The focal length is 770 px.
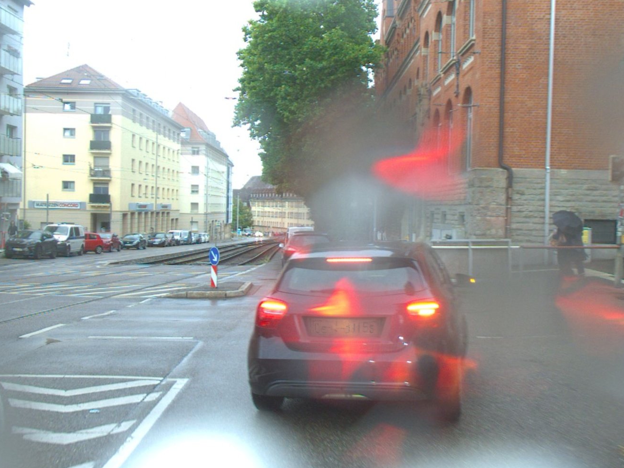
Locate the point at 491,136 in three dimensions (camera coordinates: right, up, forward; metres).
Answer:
(5.89, 3.07, 25.36)

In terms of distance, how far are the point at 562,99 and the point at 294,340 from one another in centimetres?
2166

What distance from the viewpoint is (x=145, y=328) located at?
12.2 m

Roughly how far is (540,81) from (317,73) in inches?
1166

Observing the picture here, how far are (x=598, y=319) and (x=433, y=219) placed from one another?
2227cm

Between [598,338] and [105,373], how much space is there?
22.6 feet

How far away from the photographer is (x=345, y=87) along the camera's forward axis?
161ft

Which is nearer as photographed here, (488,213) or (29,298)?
(29,298)

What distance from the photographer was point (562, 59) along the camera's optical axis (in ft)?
83.0

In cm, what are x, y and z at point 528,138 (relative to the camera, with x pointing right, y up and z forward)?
(712, 301, 2539)

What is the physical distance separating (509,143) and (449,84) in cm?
685

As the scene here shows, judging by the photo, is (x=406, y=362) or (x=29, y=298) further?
(x=29, y=298)

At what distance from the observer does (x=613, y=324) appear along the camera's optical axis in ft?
39.6

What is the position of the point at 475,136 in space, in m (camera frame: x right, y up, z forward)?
(5.58, 3.16, 26.32)

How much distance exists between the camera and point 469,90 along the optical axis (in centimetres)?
2790

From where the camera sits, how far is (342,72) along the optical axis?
4789cm

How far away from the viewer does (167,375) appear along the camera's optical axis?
8.45 meters

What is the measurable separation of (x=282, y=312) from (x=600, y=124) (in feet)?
72.5

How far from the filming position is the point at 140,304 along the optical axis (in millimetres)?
15867

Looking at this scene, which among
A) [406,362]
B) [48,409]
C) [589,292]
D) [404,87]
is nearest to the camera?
[406,362]

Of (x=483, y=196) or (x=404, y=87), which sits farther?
(x=404, y=87)

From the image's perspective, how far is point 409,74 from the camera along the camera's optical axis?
52296 millimetres

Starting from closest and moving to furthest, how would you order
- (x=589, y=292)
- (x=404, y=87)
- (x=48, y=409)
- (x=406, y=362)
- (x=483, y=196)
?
(x=406, y=362) < (x=48, y=409) < (x=589, y=292) < (x=483, y=196) < (x=404, y=87)
